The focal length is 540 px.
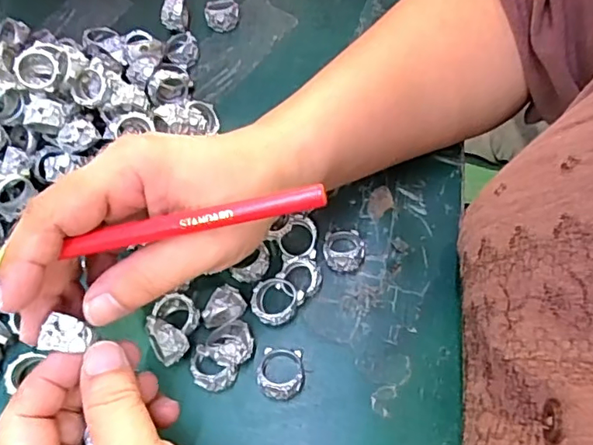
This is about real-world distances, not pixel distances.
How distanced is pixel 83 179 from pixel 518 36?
228mm

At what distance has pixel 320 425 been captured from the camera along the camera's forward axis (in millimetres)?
274

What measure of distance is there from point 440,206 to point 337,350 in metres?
0.10

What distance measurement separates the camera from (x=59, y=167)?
30.1 centimetres

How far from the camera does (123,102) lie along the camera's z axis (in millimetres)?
308

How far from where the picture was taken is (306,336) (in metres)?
0.29

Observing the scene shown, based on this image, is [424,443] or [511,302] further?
[424,443]

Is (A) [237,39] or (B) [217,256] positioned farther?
(A) [237,39]

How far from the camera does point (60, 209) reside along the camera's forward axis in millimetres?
198

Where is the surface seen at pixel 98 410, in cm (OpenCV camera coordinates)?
(-7.3, 6.9, 19.9)

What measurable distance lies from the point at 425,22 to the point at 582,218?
0.15 metres

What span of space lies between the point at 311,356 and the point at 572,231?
0.487 ft

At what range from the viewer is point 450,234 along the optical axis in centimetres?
31.1

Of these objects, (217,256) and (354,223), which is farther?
(354,223)

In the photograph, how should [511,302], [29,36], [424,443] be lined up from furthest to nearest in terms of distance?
[29,36], [424,443], [511,302]

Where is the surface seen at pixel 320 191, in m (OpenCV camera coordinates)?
(0.009, -0.012, 0.207)

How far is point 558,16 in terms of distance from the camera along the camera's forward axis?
26.4 centimetres

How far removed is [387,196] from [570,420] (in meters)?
0.17

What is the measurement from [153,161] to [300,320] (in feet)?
0.42

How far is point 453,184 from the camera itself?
0.33 m

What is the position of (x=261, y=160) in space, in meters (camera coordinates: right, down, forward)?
(-0.015, -0.027, 0.234)

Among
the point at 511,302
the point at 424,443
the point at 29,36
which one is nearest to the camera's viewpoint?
the point at 511,302

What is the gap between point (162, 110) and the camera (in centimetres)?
30.7
